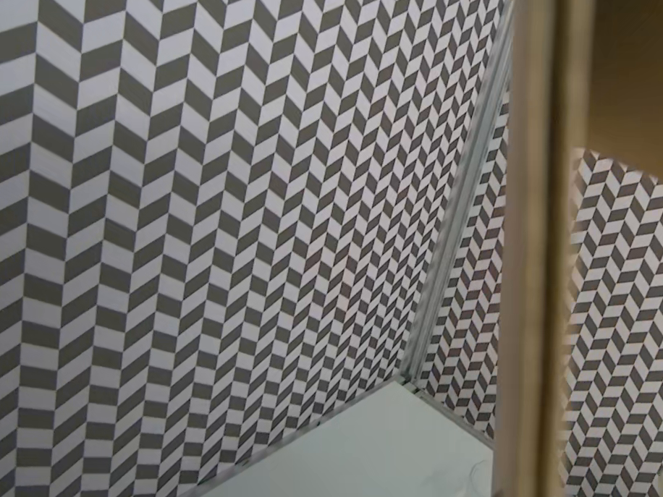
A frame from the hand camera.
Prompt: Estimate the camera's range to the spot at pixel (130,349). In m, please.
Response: Approximately 0.570 m.

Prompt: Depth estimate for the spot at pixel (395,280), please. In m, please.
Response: Somewhere near 0.816 m.

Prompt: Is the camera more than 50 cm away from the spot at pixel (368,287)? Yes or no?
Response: yes

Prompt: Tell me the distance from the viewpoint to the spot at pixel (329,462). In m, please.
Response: Depth: 0.749 m.

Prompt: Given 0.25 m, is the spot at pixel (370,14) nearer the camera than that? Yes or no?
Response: no

